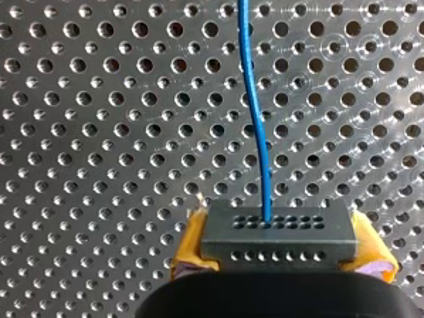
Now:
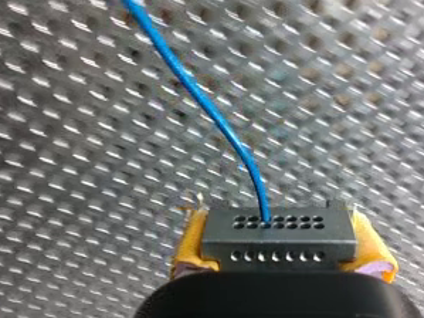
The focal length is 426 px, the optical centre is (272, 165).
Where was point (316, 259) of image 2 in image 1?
moved
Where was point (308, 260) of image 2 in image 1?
moved
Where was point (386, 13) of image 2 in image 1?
out of view
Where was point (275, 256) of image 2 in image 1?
moved
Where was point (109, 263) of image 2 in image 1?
out of view
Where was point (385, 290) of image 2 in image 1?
on the gripper
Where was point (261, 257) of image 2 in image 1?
moved
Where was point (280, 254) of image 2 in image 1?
moved
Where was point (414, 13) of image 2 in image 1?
out of view
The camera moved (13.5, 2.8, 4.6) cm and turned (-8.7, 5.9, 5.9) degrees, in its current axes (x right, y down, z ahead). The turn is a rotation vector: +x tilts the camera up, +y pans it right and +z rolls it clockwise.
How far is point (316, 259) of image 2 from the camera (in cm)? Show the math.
Same point in image 1: it moved, so can't triangulate
Depth: about 11.2 cm
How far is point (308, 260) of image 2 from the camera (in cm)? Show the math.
Same point in image 1: it moved, so can't triangulate
Depth: about 11.2 cm
